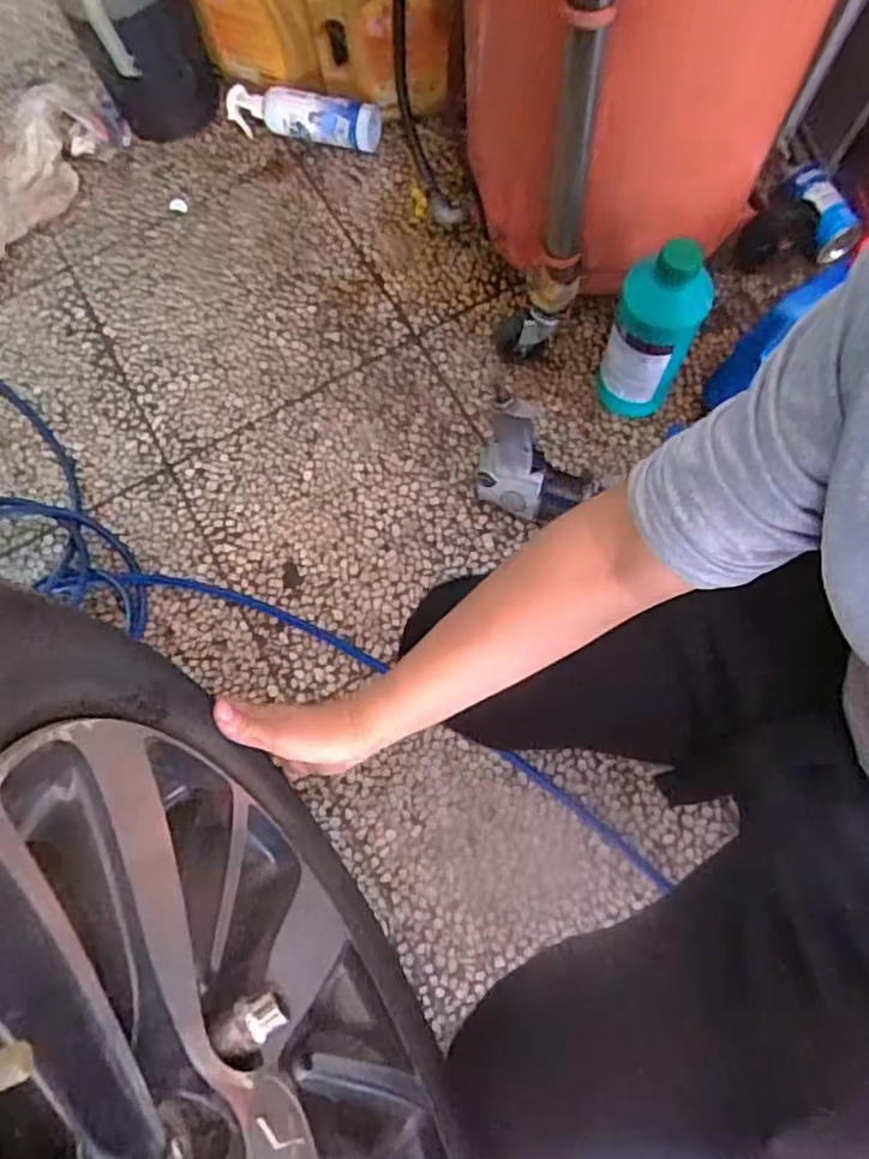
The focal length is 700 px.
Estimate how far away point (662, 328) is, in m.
0.81
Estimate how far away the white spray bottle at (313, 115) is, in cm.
108.8
